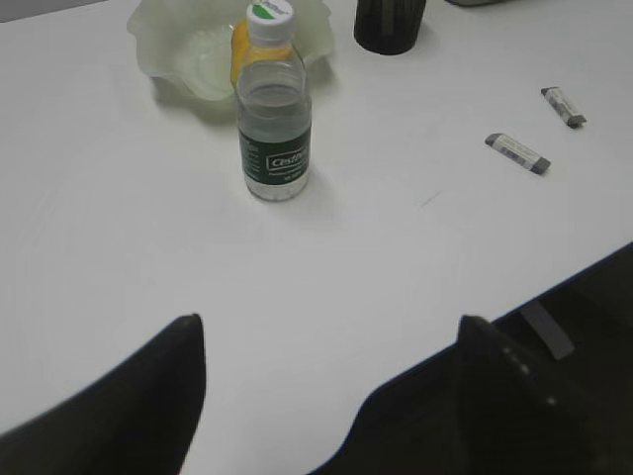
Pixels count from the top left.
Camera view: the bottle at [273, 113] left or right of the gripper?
left
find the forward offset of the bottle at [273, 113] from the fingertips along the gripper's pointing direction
26.3 cm
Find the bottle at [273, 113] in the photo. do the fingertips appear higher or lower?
lower
